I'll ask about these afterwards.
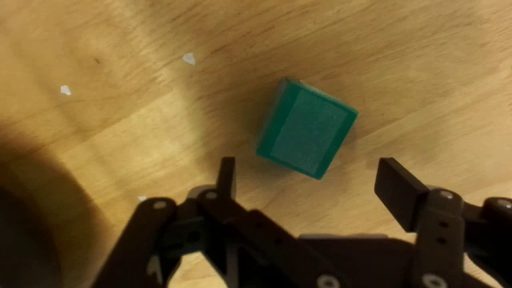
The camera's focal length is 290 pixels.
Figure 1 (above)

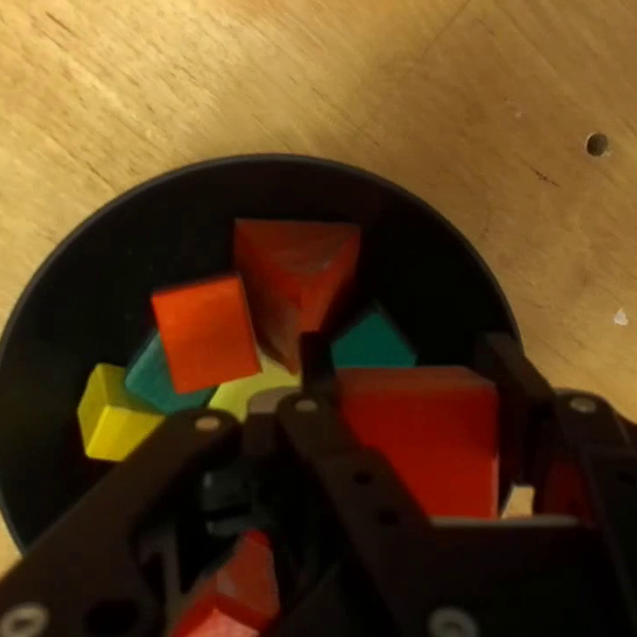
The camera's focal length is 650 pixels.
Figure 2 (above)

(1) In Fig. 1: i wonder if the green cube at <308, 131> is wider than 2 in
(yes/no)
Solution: no
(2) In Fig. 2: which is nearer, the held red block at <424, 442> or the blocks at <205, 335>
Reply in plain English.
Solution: That's the held red block.
